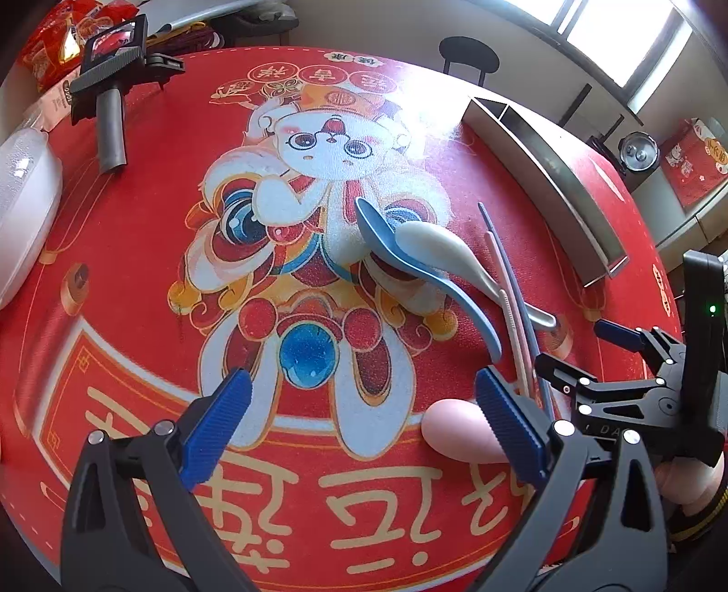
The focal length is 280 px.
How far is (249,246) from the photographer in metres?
0.182

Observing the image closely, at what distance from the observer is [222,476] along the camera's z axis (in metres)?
0.121

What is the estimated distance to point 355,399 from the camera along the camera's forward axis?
0.514 ft

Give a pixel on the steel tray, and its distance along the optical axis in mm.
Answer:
[546, 181], 241 mm

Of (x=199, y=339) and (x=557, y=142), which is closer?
(x=199, y=339)

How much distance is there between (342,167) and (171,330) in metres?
0.189

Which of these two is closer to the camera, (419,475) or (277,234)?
(419,475)

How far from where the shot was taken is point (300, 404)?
0.489 feet

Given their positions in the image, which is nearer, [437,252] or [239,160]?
[437,252]

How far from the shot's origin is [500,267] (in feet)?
0.670

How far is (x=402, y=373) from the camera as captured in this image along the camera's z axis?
0.554 feet

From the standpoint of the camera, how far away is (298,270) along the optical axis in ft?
0.599

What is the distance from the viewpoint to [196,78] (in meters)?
0.271

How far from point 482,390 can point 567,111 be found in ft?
5.445

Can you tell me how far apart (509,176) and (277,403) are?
332mm

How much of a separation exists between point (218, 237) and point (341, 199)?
10.0 cm

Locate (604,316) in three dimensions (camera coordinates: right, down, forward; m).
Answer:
(0.277, 0.028, 0.233)

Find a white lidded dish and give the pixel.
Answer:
(22, 205)

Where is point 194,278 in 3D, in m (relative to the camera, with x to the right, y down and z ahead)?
(-0.115, -0.010, 0.165)
